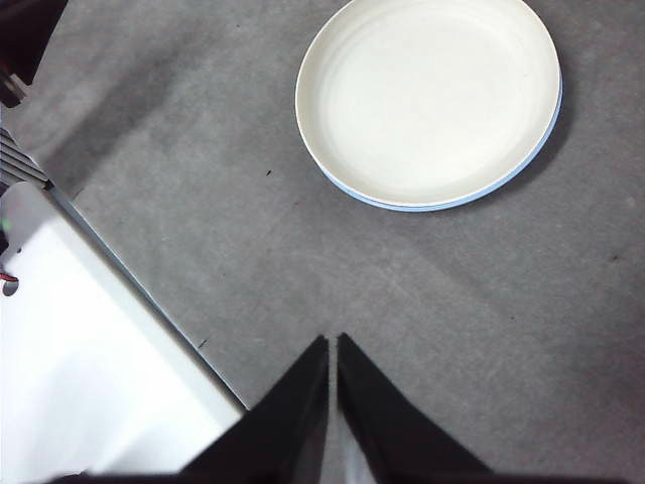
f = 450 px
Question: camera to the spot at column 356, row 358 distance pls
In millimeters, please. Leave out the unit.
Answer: 105

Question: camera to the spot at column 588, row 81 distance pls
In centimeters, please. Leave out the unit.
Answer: 35.3

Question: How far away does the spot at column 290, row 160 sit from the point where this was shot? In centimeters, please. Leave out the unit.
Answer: 40.8

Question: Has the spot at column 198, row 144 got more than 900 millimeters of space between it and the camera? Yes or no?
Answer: no

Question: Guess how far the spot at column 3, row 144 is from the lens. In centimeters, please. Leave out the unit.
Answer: 51.0

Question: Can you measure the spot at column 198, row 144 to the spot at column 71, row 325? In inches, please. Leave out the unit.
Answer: 8.0

